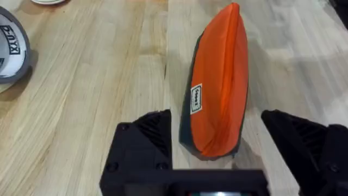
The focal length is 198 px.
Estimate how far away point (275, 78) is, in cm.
33.3
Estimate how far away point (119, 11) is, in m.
0.383
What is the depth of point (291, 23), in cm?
41.2
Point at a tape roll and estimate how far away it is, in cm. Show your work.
Position in the image: (11, 49)
Edges: (16, 18), (16, 81)
Apparent span = 81 - 18 = 63 px
Real span ≈ 8.3 cm
Distance from the camera = focal length · real span / apparent span = 198 · 8.3 / 63 = 26.1 cm
